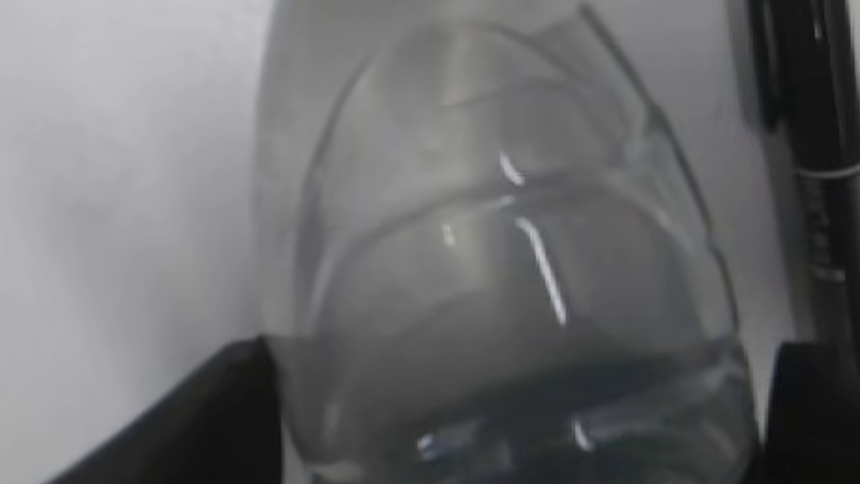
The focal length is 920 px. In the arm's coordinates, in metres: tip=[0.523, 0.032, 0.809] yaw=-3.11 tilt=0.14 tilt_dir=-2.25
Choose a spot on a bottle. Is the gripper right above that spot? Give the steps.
Bottle: pixel (501, 366)
Going straight down, the gripper lands at: (521, 436)
Offset right in the image: about -0.004 m
Offset up in the image: about 0.015 m
Image right, in the arm's axes = (cos(yaw), sin(yaw)) = (cos(-3.11), sin(-3.11)) = (-1.000, -0.032)
Image up, in the arm's axes = (-sin(yaw), cos(yaw)) = (0.032, -1.000)
Move = offset right * image right + offset up * image up = -0.004 * (-1.000, -0.032) + 0.015 * (0.032, -1.000) = (0.004, -0.015) m
New position = tip + move = (0.523, 0.032) + (0.004, -0.015) = (0.527, 0.017) m
Length of the move = sqrt(0.004^2 + (-0.015)^2) = 0.016 m
Lined up (within 0.02 m)? 0.016 < 0.02, so yes
